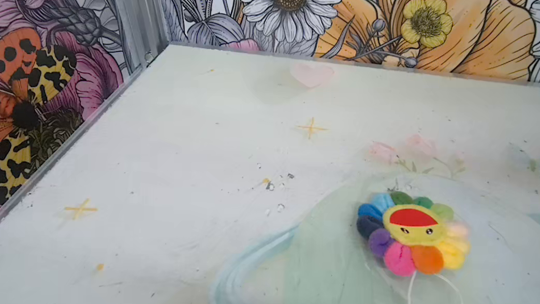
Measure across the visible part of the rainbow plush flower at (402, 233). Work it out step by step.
Actual size ≈ 7.0 cm
Edge pixels: (363, 237), (467, 228)
Size in the image = √((467 - 363)² + (237 - 228)²) = 104 px
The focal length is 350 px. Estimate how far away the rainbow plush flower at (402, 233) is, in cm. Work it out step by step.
Distance = focal length · actual size / size in the image = 350 · 7.0 / 104 = 23.6 cm
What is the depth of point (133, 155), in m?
0.30
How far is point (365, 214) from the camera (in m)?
0.24
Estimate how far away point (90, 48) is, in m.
0.40
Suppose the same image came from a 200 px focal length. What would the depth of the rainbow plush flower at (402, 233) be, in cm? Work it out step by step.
Distance = focal length · actual size / size in the image = 200 · 7.0 / 104 = 13.5 cm
